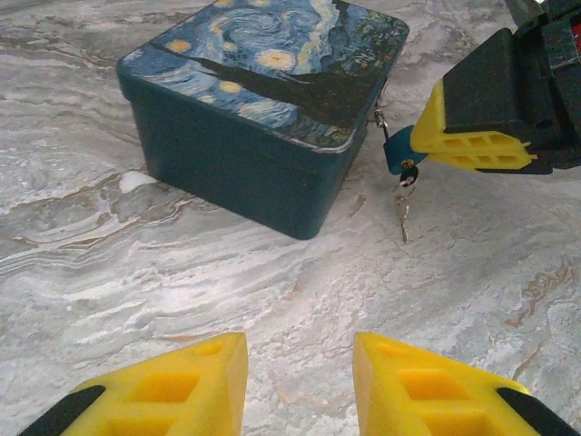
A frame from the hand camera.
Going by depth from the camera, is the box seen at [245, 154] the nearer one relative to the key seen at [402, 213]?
Yes
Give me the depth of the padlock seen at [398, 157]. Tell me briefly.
226 mm from the camera.
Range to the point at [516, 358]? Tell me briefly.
189 mm or so.
